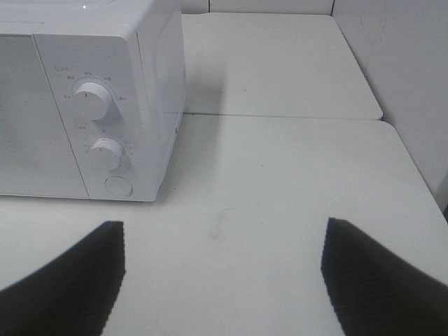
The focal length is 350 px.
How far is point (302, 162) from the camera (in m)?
0.574
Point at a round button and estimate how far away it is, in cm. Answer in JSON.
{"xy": [92, 99], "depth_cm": 36.5}
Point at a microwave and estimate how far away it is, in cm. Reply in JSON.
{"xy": [92, 69], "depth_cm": 36.0}
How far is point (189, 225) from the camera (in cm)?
47.5
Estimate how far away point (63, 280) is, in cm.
7.9
